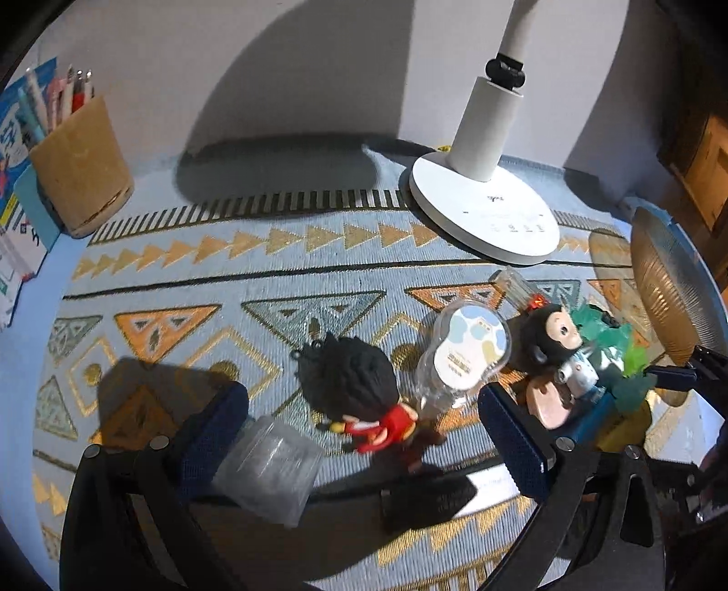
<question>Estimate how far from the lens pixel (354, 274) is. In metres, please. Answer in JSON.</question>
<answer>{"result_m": 0.177}</answer>
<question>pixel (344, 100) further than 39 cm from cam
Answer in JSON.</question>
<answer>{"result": false}</answer>
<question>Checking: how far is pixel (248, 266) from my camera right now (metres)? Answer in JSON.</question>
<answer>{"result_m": 0.171}</answer>
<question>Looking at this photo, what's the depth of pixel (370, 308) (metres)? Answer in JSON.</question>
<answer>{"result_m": 0.165}</answer>
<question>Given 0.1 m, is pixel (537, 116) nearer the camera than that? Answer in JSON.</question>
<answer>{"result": false}</answer>
